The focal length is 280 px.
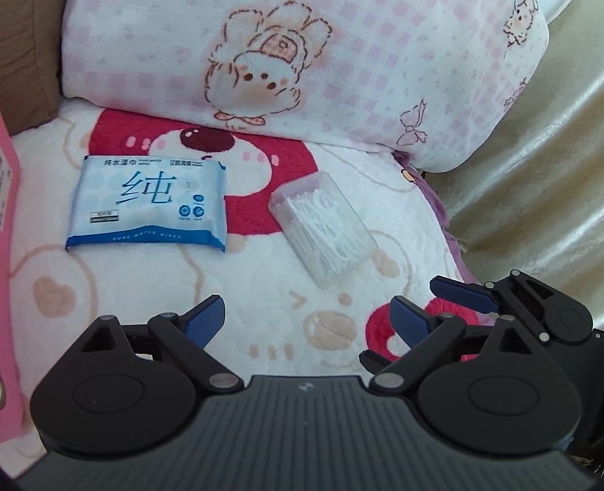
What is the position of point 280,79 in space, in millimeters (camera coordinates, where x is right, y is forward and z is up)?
(-22, 231, 141)

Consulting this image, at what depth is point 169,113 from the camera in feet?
0.74

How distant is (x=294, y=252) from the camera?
0.24 meters

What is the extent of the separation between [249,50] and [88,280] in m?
0.22

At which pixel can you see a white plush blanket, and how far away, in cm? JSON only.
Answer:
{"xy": [158, 286], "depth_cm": 17.1}

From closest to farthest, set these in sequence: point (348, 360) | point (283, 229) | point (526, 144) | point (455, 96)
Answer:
point (348, 360), point (283, 229), point (455, 96), point (526, 144)

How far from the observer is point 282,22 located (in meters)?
0.18

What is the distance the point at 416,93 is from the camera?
292 mm

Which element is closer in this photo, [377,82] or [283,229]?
[283,229]

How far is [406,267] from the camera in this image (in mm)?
285

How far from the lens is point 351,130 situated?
1.036 ft

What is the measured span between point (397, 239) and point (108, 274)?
275mm

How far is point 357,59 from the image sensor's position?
0.774 feet

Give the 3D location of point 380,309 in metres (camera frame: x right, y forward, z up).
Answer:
(0.071, 0.249, -0.071)

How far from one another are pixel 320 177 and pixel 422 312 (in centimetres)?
16.8

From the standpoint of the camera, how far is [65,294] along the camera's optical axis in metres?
0.13

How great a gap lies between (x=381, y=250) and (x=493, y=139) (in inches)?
18.43

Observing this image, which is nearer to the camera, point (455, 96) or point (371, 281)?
point (371, 281)
